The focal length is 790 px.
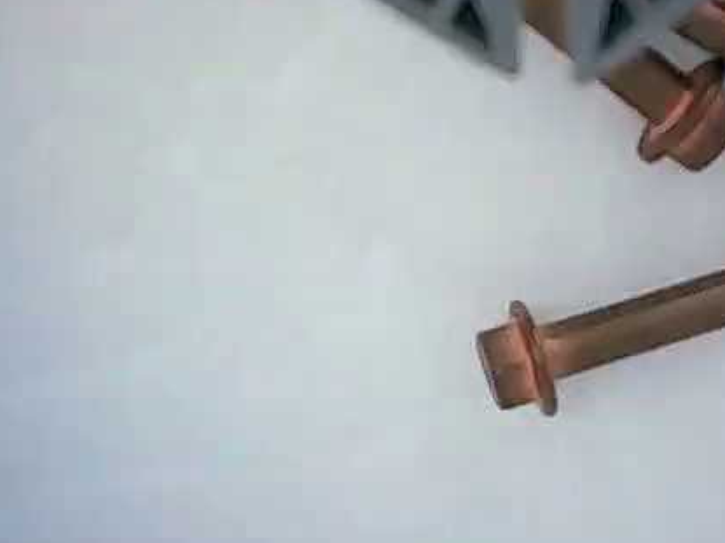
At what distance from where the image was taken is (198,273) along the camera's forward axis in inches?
11.05

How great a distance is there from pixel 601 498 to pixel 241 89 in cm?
18.9

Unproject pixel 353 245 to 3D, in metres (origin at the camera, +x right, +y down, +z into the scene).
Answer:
(-0.003, -0.009, 0.285)

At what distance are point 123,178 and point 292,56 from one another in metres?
0.080

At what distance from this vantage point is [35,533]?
0.859 ft

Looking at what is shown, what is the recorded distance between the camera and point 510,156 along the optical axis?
0.970 feet

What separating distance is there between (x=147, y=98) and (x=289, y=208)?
0.070 meters

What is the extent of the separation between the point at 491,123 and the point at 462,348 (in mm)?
84

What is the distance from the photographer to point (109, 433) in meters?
0.269

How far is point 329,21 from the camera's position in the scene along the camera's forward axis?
0.992 ft

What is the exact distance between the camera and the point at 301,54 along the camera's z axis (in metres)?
0.300

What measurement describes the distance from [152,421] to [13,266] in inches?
3.00

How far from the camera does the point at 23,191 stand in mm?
283

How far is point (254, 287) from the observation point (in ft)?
0.921

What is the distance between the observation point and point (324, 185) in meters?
0.289

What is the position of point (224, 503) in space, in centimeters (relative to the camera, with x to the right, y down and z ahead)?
(-4.6, 7.7, 26.7)

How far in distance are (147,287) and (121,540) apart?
8.4 centimetres

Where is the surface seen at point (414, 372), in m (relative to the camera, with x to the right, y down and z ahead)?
(0.018, 0.034, 0.278)
